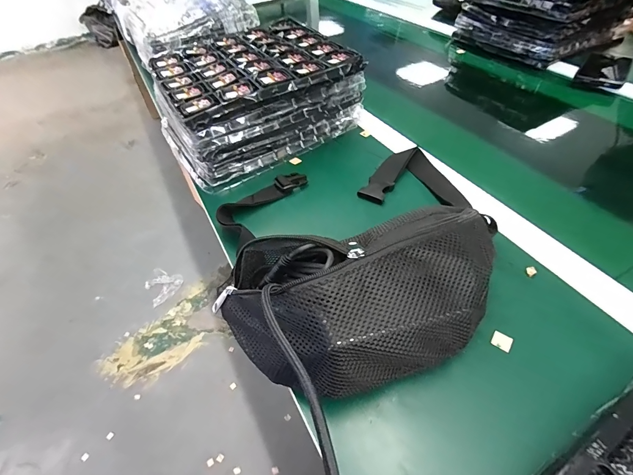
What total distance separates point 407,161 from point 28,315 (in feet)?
4.565

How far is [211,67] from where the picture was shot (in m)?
0.514

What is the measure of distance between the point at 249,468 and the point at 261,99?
883 millimetres

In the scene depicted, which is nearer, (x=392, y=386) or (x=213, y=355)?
(x=392, y=386)

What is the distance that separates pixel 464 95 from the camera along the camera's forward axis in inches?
33.34

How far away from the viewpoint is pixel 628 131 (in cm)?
91.7

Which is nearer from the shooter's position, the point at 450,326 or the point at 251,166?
the point at 450,326

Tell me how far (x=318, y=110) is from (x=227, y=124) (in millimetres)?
145

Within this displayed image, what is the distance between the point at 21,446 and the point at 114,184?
1252 mm

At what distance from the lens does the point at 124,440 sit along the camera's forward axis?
0.899 metres

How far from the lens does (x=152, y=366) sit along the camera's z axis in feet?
3.382

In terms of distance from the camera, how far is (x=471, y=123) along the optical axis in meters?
1.214

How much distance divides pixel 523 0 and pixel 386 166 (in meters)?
0.505

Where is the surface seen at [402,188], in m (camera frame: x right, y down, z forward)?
(0.121, -0.068, 0.457)

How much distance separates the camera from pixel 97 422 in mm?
927

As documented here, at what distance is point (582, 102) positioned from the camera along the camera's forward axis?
2.135ft

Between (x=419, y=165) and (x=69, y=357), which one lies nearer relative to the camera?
(x=419, y=165)

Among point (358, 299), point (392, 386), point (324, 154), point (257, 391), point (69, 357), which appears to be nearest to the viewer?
point (358, 299)

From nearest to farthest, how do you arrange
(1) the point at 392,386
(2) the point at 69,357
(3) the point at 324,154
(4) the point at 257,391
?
1. (1) the point at 392,386
2. (3) the point at 324,154
3. (4) the point at 257,391
4. (2) the point at 69,357

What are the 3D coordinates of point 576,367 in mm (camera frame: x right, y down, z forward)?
(231, 115, 289)

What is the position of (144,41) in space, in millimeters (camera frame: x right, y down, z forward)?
(-365, -417, 698)

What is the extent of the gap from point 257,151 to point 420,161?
0.792 ft

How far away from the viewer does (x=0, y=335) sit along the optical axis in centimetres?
112.8
